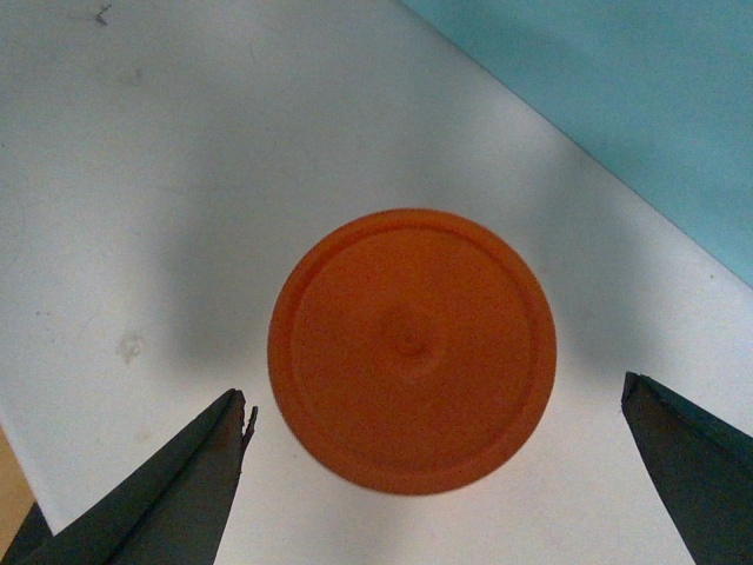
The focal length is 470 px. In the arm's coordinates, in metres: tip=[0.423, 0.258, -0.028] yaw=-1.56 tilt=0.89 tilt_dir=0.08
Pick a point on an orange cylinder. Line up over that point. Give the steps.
Orange cylinder: pixel (413, 349)
Going straight down, the gripper lands at: (414, 393)
Error right in the image ~ 0.000 m
Error up in the image ~ 0.003 m
Image right, in the arm's axes = (cos(yaw), sin(yaw)) = (cos(-1.56), sin(-1.56)) = (0.011, -1.000)
Image up, in the arm's axes = (-sin(yaw), cos(yaw)) = (1.000, 0.011)
Move = error right * image right + error up * image up = 0.000 * (0.011, -1.000) + 0.003 * (1.000, 0.011) = (0.003, 0.000) m
New position = tip + move = (0.423, 0.258) + (0.003, 0.000) = (0.426, 0.258) m
Length of the move = sqrt(0.003**2 + 0.000**2) = 0.003 m
Lined up before the move (within 0.02 m)? 0.003 < 0.02, so yes
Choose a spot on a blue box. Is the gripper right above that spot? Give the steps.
Blue box: pixel (635, 94)
Going straight down, the gripper lands at: (414, 393)
Error right in the image ~ 0.063 m
Error up in the image ~ 0.082 m
Image right, in the arm's axes = (cos(yaw), sin(yaw)) = (cos(-1.56), sin(-1.56)) = (0.011, -1.000)
Image up, in the arm's axes = (-sin(yaw), cos(yaw)) = (1.000, 0.011)
Move = error right * image right + error up * image up = 0.063 * (0.011, -1.000) + 0.082 * (1.000, 0.011) = (0.083, -0.062) m
New position = tip + move = (0.423, 0.258) + (0.083, -0.062) = (0.506, 0.196) m
Length of the move = sqrt(0.083**2 + (-0.062)**2) = 0.104 m
Lined up (within 0.02 m)? 0.104 >= 0.02, so no
